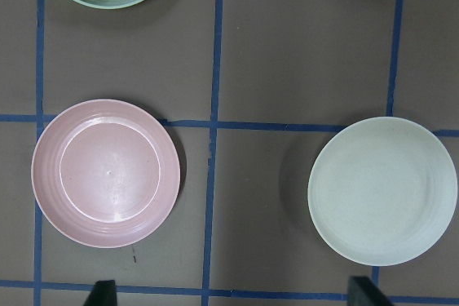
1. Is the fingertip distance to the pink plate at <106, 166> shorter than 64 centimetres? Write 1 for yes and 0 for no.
1
